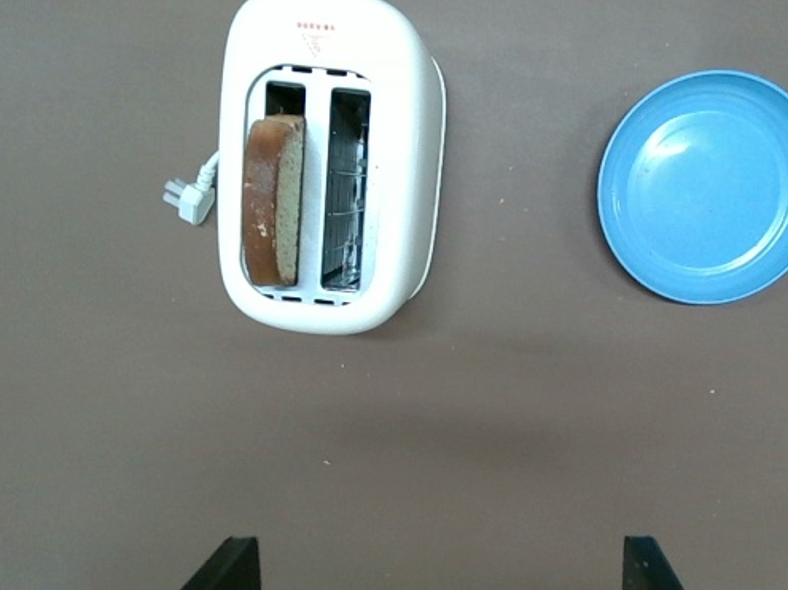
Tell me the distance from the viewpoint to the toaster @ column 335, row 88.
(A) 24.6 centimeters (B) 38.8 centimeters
B

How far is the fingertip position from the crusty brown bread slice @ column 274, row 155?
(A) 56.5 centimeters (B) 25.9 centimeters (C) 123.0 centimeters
B

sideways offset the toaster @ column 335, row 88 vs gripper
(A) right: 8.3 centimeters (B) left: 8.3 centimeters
B

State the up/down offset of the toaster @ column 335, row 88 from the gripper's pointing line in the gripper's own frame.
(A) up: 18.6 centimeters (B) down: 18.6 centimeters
A

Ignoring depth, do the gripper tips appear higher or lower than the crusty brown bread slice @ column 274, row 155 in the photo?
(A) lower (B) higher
A

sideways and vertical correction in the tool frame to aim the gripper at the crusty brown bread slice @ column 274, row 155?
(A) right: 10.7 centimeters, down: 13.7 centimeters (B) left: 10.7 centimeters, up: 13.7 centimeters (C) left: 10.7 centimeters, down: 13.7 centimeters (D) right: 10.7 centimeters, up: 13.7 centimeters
B

